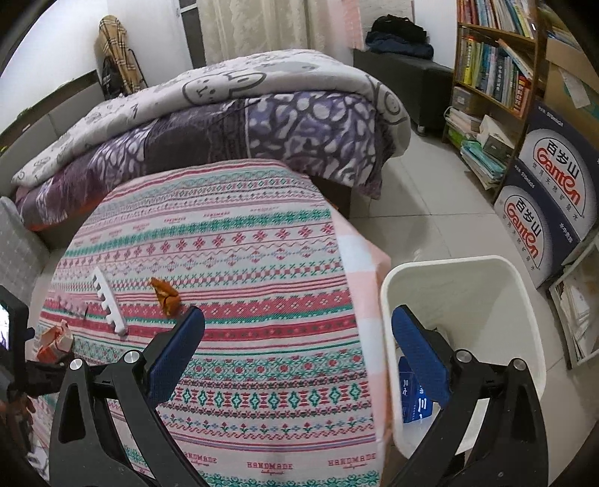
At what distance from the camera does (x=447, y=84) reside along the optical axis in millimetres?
716

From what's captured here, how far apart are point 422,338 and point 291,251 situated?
0.21 metres

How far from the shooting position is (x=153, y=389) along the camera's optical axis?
5.4 cm

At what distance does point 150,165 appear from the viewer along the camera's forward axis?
0.45 m

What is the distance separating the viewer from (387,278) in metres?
0.24

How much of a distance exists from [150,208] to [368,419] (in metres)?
0.44

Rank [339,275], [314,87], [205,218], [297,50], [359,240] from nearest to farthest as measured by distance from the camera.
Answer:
[339,275] < [359,240] < [205,218] < [314,87] < [297,50]

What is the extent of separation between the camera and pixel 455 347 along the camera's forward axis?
0.35m

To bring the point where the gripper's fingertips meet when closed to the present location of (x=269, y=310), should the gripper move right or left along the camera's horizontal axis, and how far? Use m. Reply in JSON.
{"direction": "left", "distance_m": 0.033}

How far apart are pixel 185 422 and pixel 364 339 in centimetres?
19.8

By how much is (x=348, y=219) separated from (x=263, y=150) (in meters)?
0.34

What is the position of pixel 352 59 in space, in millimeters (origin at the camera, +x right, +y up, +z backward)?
(529, 1869, -1733)

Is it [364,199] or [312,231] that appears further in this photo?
[364,199]

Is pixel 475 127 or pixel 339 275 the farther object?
pixel 475 127

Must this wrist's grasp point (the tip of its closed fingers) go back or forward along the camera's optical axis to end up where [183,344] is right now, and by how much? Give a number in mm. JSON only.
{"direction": "back", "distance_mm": 48}

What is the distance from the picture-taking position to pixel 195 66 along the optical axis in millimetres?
1744

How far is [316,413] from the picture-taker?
16.2 cm

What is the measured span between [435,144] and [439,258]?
0.74 m

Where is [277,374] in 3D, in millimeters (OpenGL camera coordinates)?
(-21, -119, -188)

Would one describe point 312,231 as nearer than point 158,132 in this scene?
Yes

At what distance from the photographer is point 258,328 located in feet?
0.72

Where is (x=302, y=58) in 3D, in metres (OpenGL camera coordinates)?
(0.010, 0.749, -0.707)

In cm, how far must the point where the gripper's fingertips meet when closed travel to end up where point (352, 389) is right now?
11.1

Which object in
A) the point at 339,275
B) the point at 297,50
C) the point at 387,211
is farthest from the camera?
the point at 297,50

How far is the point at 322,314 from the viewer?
0.730 ft

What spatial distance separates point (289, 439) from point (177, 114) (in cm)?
64.3

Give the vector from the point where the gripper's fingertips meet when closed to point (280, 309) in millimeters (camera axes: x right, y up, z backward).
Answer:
(-21, -30, -100)
